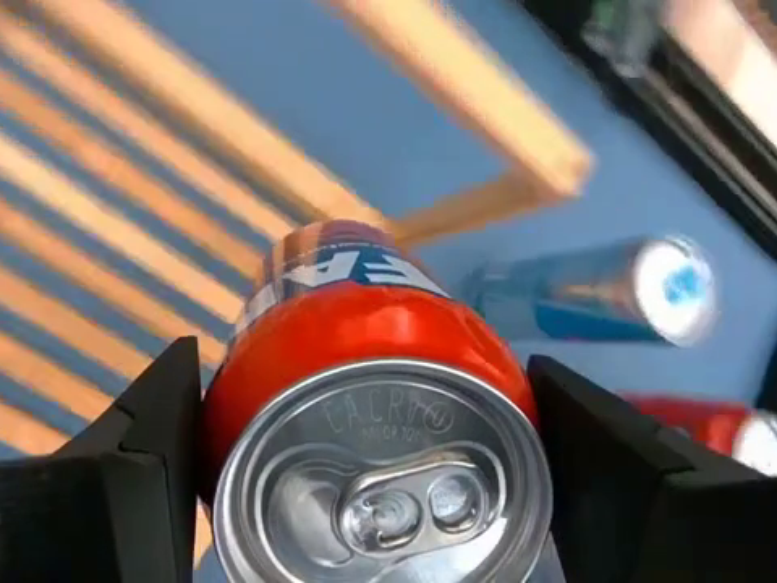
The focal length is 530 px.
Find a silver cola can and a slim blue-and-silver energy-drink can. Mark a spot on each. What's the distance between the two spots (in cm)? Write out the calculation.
Silver cola can: pixel (386, 488), depth ≈ 8.0 cm
Slim blue-and-silver energy-drink can: pixel (624, 292), depth ≈ 25.2 cm
Difference across the image ≈ 13.5 cm
Depth difference = 25.2 - 8.0 = 17.2 cm
Straight-line distance = √(difference across the image² + depth difference²) = √(13.5² + 17.2²) = 21.9 cm
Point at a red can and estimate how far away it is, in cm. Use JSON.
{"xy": [742, 431], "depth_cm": 27.6}
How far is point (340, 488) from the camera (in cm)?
8.1
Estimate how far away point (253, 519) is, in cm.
8.1
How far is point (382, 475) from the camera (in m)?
0.080
